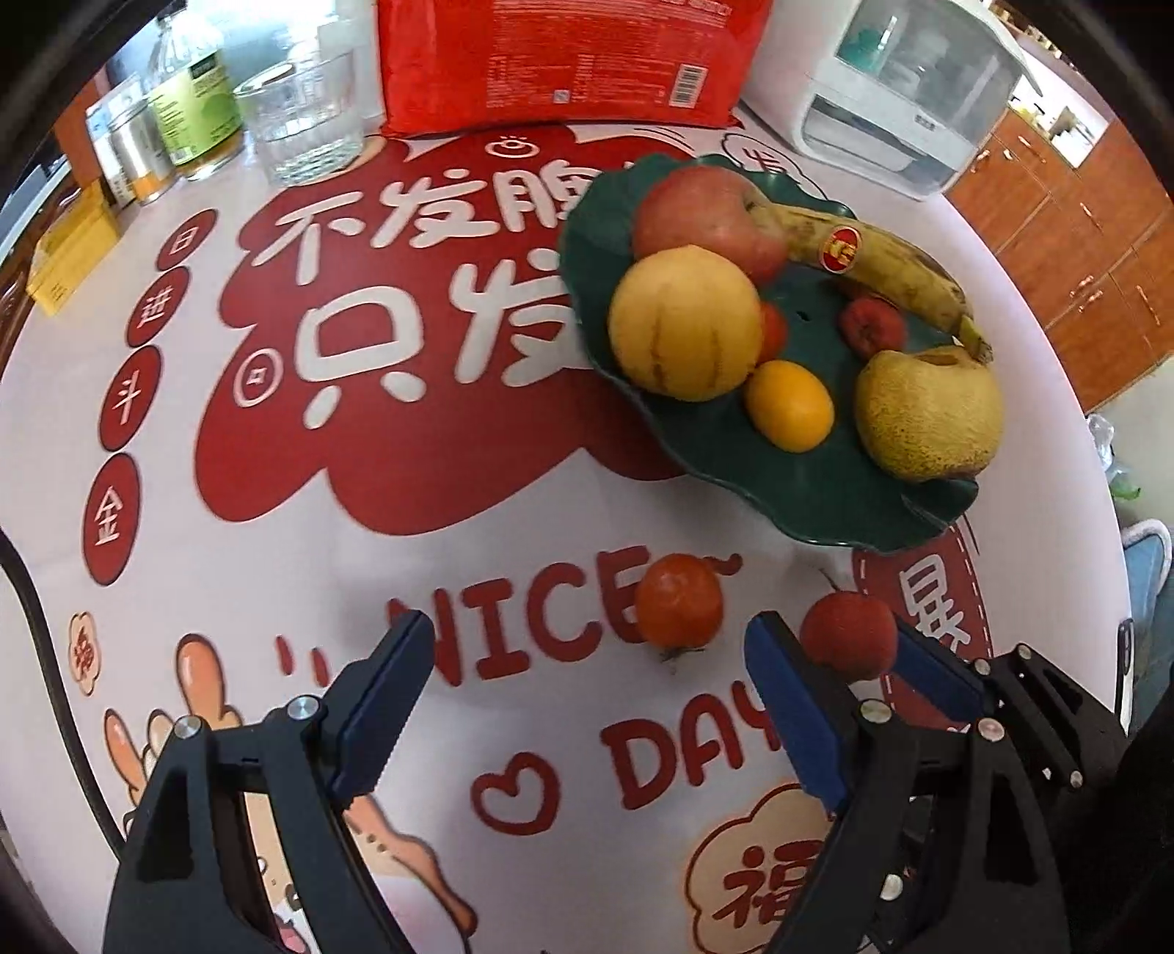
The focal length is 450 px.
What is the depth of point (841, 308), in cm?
20.0
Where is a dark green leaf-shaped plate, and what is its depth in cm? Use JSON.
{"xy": [829, 494], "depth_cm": 15.5}
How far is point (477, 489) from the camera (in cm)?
15.1
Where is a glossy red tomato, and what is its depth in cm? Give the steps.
Pixel: (679, 594)
Edges: (679, 554), (679, 649)
Size in pixels = 649 - 554 = 95 px
Actual size ≈ 2.8 cm
Depth = focal length × actual size / size in pixels = 450 × 2.8 / 95 = 13.3 cm
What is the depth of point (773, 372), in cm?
15.0
